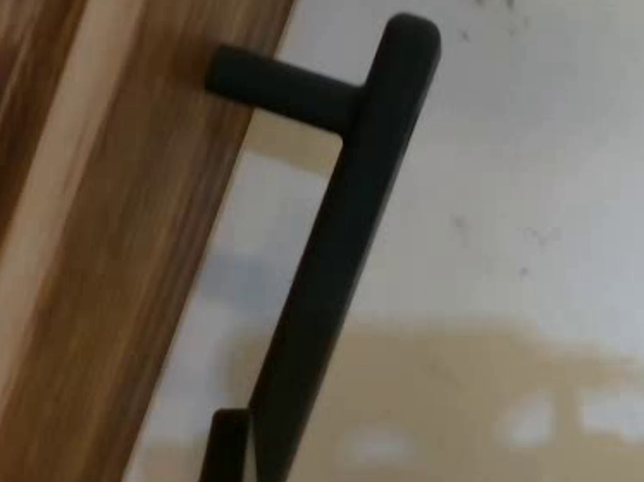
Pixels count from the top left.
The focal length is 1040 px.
Depth check: which is nearer the camera, the spot at (233, 23) or the spot at (253, 260)?
the spot at (233, 23)
Estimate the depth separation of the spot at (276, 28) relative to the spot at (30, 420). Give it in mm.
87mm
How far is the spot at (235, 281) from the spot at (464, 352) (mm)?
77mm
Depth to the spot at (341, 460), please. Give it in mm.
327mm
Straight-line distance, the spot at (233, 23) to the spot at (30, 420) (mm)?
119mm
